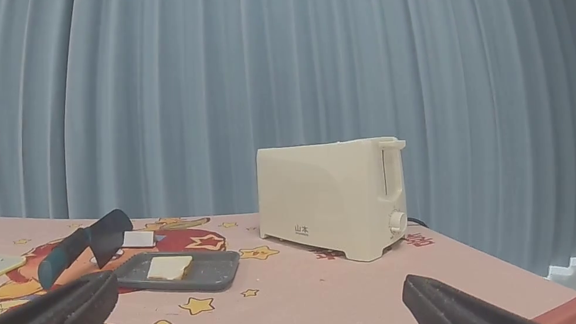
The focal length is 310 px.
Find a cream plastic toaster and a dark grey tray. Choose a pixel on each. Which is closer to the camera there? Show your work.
Cream plastic toaster: at (323, 195), depth ≈ 41.7 cm
Dark grey tray: at (213, 267), depth ≈ 37.7 cm
Comparison: 37.7 < 41.7
Answer: dark grey tray
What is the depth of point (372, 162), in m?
0.39
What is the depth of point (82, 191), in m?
1.20
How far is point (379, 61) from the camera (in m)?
1.30
